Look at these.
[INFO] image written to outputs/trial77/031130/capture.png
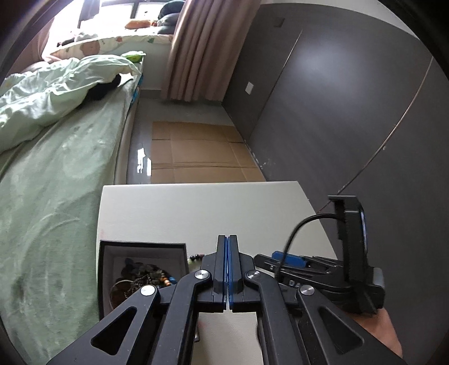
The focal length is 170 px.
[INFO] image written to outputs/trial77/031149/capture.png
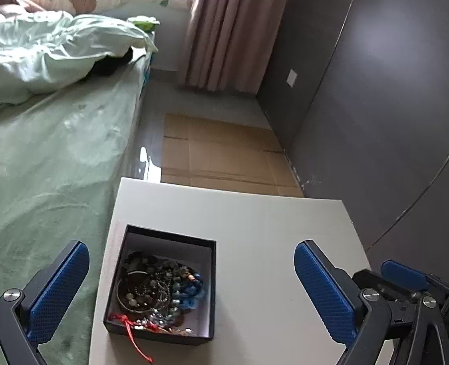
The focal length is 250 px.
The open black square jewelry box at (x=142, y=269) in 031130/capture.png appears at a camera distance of 17.4 centimetres.
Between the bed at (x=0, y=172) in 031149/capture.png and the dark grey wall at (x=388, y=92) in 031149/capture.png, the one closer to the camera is the bed.
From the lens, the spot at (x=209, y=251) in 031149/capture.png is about 28.0 centimetres away.
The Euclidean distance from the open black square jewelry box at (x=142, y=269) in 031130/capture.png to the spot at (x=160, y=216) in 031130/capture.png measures 9.9 centimetres.
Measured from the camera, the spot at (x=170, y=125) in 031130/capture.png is 115.1 centimetres away.
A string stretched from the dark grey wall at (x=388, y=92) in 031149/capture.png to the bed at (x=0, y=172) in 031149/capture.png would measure 107.7 centimetres.
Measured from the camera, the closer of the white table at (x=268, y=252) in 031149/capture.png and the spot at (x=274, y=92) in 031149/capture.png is the white table at (x=268, y=252) in 031149/capture.png.
